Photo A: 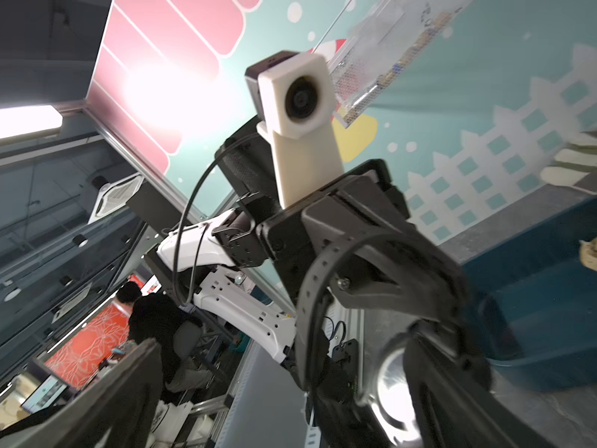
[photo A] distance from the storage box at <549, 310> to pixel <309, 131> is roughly 40 centimetres
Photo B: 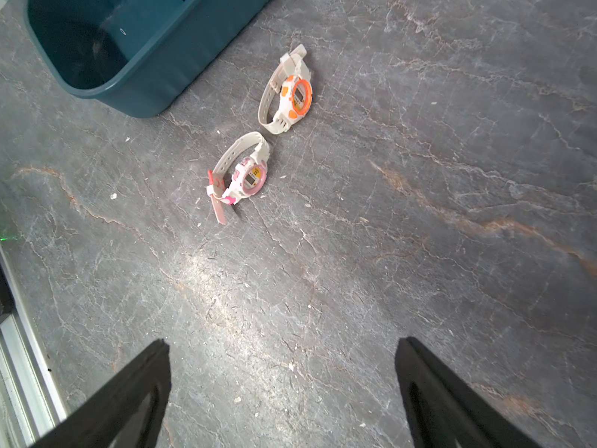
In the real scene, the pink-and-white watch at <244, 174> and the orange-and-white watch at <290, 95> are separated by 7 centimetres, point to point.
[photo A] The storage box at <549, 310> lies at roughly 35 centimetres from the camera.
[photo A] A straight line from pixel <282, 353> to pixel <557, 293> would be 39 centimetres long.
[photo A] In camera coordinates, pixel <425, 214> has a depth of 62 centimetres.
